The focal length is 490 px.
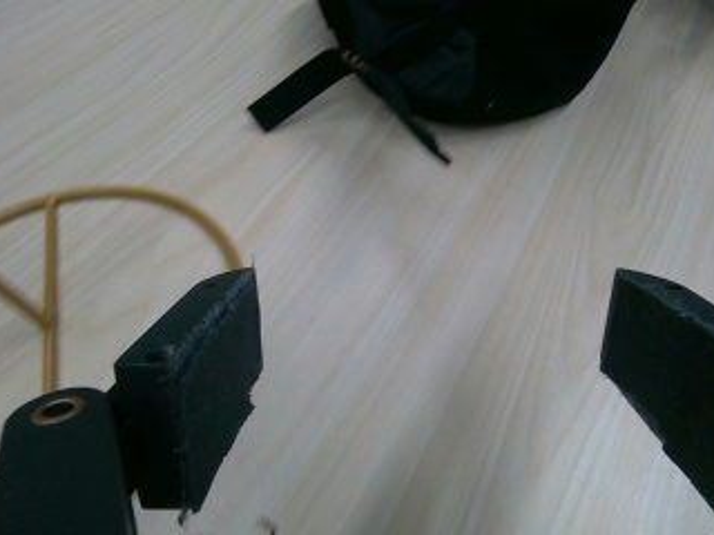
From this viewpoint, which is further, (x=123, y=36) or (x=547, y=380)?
(x=123, y=36)

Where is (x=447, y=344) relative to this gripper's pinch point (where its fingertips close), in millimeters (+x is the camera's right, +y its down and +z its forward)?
(19, 23, 81)

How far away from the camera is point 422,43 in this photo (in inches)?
10.55

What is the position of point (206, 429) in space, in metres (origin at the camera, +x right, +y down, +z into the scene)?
(-0.023, 0.024, 0.075)

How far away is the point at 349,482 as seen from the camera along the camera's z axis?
0.547 ft

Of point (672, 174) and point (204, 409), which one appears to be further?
point (672, 174)

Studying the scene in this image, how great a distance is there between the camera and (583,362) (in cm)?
18.6

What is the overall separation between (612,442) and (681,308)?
116mm

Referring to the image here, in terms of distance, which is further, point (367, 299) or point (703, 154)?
point (703, 154)

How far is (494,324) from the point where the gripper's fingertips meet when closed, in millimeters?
95

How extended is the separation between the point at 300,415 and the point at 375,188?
0.388 ft

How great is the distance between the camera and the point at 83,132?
0.924ft

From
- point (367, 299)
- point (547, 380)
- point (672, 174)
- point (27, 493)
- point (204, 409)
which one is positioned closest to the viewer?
point (27, 493)

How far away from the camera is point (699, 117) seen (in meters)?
0.264

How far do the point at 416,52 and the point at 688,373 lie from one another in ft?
0.788

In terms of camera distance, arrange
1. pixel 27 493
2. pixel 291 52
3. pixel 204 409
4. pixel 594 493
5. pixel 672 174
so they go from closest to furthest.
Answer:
pixel 27 493 → pixel 204 409 → pixel 594 493 → pixel 672 174 → pixel 291 52

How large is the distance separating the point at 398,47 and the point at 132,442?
0.251m

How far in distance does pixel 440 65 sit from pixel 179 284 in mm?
180

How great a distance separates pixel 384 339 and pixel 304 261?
53 mm

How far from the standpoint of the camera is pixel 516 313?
0.655 feet

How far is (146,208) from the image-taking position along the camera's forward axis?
24.5 centimetres

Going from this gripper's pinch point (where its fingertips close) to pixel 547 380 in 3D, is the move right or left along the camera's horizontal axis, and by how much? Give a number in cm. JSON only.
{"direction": "right", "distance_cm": 5.6}

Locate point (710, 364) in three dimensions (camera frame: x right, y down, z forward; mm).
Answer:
(52, 14, 67)

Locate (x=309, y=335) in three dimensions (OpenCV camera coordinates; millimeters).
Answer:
(-19, 28, 200)

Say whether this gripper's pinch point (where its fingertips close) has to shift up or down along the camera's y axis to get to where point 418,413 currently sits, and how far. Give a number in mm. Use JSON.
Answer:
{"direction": "down", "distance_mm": 47}

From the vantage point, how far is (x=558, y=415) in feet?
0.572

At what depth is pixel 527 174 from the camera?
24.4 cm
